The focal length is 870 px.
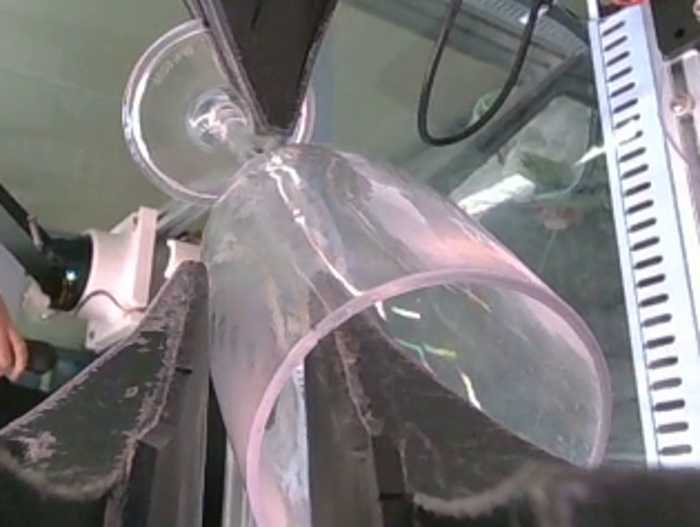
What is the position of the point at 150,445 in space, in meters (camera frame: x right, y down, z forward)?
(-0.017, 0.016, 0.076)

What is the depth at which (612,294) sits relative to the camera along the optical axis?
0.51 meters

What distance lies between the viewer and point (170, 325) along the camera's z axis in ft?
0.36

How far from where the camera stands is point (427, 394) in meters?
0.09

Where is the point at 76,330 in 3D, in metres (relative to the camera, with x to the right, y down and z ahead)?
(-0.334, 0.081, 1.046)

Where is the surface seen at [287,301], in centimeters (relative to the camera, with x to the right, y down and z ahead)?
(-1.0, 0.6, 13.2)

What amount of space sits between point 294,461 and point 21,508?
0.331 feet

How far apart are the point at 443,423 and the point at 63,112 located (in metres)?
1.82

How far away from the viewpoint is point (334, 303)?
0.12 m

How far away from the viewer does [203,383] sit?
94 mm

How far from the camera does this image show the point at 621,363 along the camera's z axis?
0.49 meters

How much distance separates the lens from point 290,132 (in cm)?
30.0

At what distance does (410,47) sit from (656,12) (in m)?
0.70

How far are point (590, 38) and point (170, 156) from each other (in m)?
0.36

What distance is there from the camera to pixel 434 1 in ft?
3.58

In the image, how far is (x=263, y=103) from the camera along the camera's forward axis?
11.42 inches
